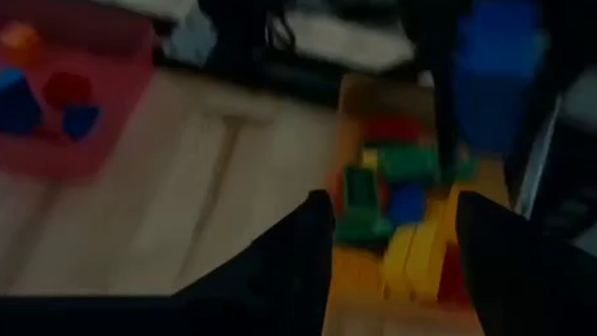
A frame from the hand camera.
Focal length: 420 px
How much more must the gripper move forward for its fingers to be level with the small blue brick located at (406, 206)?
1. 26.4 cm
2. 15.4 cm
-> 1.
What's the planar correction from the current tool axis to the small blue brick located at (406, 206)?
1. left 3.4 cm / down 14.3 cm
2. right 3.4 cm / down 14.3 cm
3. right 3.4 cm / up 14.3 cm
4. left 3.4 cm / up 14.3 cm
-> 2.
